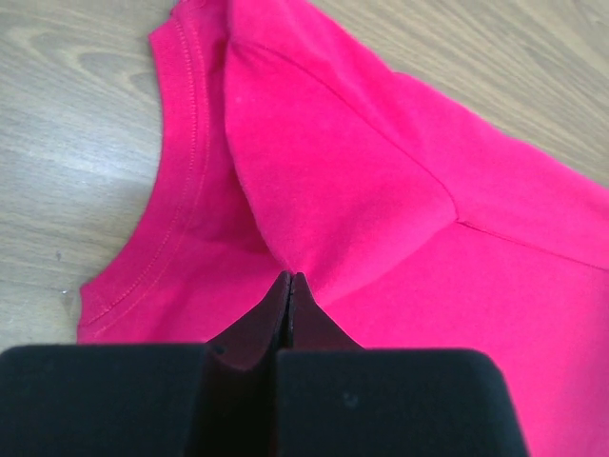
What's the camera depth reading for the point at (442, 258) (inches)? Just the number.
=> 12.5
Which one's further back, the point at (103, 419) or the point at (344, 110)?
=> point at (344, 110)
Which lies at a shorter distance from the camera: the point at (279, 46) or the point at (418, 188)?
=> point at (279, 46)
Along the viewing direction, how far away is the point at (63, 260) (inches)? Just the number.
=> 8.0
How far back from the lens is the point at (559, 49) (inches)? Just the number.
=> 14.4
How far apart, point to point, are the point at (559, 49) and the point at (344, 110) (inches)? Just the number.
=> 10.6
